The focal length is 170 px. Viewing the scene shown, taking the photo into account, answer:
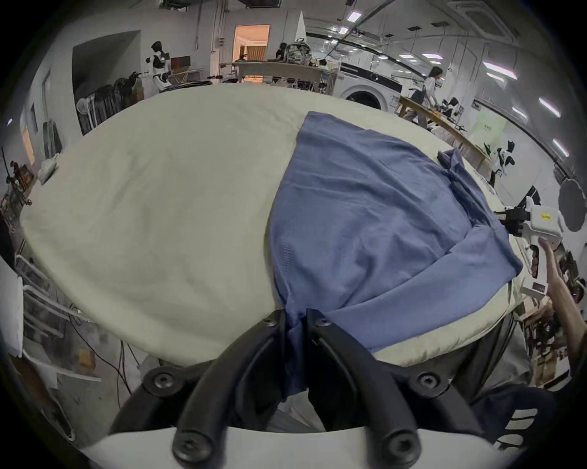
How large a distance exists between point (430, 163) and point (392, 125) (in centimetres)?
38.0

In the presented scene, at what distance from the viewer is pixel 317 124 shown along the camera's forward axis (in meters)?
0.286

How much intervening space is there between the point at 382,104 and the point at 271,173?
5.372ft

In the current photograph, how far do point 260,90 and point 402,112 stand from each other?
1.446m

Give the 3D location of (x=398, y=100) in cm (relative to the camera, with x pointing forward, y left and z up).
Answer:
(105.0, -92.4, 118.9)

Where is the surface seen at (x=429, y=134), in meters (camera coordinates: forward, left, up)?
(0.764, -0.862, 0.640)

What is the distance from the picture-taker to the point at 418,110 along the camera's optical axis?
42.70 inches

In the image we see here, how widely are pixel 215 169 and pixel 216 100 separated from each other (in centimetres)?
38.1

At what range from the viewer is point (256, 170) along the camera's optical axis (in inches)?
7.81

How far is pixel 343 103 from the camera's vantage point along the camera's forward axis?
63.1 centimetres

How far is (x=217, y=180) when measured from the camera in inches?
7.12

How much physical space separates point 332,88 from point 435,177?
1.380 metres

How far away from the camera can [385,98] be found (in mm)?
1068

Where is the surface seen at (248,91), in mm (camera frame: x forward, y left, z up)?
(509, 175, 555)

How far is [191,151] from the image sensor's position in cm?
20.3

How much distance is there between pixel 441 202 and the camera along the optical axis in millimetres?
231

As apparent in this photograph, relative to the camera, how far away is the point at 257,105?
0.363 metres

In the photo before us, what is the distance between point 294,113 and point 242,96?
0.257 m
